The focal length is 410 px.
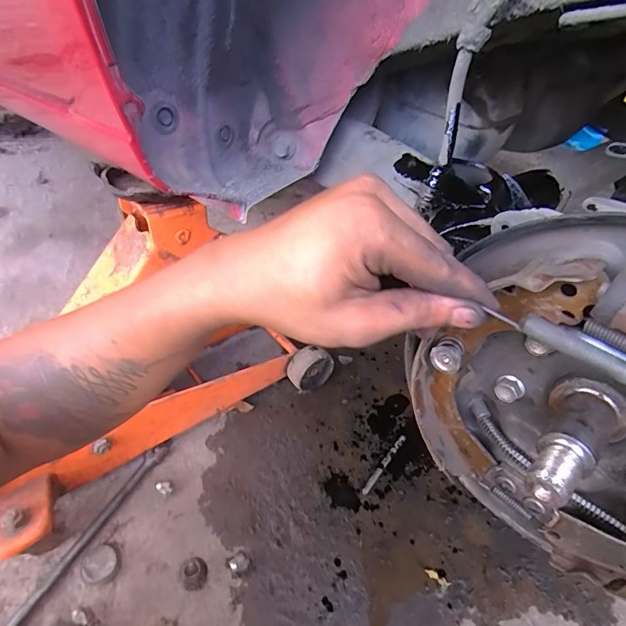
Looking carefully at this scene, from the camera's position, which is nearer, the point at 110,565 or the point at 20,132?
the point at 110,565

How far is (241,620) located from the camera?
22.21 inches

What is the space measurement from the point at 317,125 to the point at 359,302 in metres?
0.322

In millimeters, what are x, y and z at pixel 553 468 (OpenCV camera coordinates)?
(119, 77, 203)

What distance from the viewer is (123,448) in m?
0.684

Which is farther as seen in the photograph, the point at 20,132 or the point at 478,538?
the point at 20,132

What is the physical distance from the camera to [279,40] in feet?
1.347

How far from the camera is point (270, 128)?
0.469 metres

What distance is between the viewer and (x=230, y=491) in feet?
2.297

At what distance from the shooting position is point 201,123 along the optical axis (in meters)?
0.424

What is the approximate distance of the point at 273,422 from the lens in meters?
0.812

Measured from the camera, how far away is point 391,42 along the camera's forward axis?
0.365 metres

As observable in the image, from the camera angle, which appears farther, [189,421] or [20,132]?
[20,132]

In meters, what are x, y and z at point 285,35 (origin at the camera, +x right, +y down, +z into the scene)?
(-0.028, -0.276, 0.408)

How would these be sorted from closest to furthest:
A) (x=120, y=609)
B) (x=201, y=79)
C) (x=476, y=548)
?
(x=201, y=79) < (x=120, y=609) < (x=476, y=548)

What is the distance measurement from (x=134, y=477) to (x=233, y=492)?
0.550 feet

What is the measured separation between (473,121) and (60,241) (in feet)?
3.757

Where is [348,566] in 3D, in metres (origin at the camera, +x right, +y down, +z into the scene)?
(0.054, 0.390, 0.629)

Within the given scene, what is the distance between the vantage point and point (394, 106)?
52.1 centimetres

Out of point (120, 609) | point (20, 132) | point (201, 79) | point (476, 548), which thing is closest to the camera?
point (201, 79)

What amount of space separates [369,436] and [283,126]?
0.589m

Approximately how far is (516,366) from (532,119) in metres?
0.616

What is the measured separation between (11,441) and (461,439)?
29.7 centimetres
